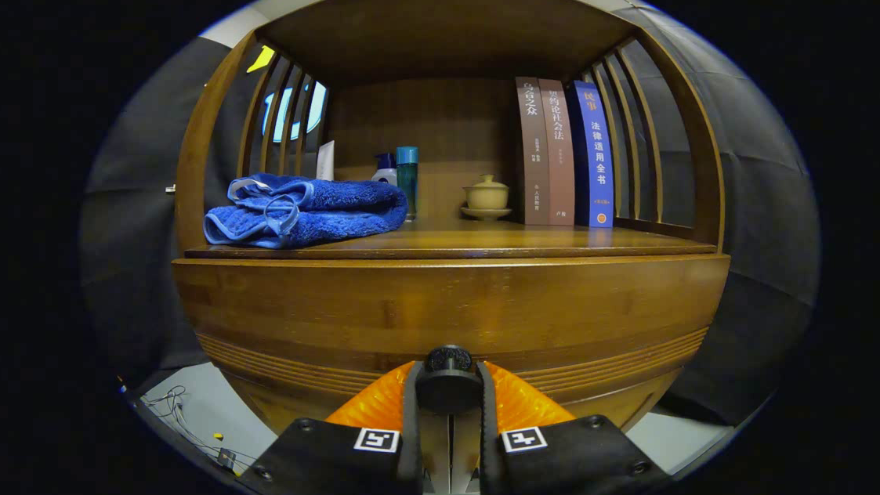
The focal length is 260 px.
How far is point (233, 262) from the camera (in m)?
0.141
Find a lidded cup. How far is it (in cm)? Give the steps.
Location: (485, 194)
Edge pixels: (466, 198), (508, 196)
Size in pixels = sqrt((508 - 466)**2 + (198 - 196)**2) = 42 px
Real size ~ 6.8 cm
Depth = focal length * real size / size in pixels = 260 * 6.8 / 42 = 42.1 cm
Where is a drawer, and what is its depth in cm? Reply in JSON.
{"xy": [447, 320], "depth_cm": 15.3}
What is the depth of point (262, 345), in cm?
15.2
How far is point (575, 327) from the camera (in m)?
0.154
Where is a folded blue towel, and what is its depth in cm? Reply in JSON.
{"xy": [306, 210], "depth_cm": 17.4}
